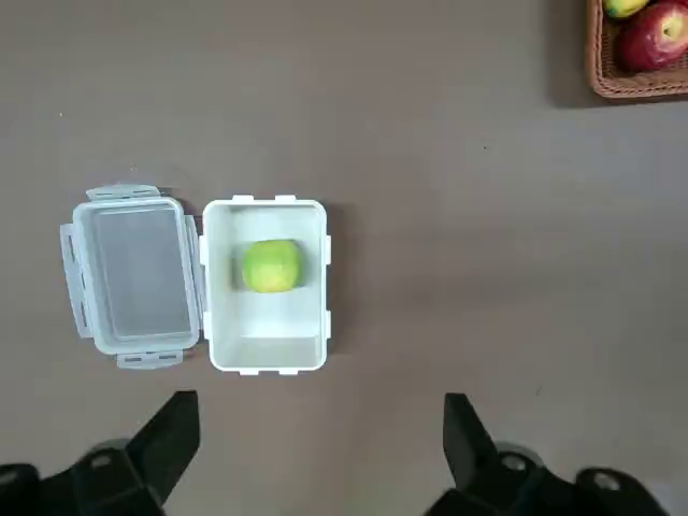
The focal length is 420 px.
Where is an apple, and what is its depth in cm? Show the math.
Location: (271, 266)
Opposite edges: (244, 266), (304, 266)
Size in the image = 304 − 244 = 60 px
Physical size ≈ 7.7 cm
Depth = focal length × physical size ÷ size in the image = 420 × 7.7 ÷ 60 = 53.9 cm
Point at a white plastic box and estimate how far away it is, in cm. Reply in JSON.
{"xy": [269, 355], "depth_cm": 57.7}
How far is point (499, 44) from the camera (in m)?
0.583
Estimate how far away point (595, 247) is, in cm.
63.3
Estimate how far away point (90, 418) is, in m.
0.647
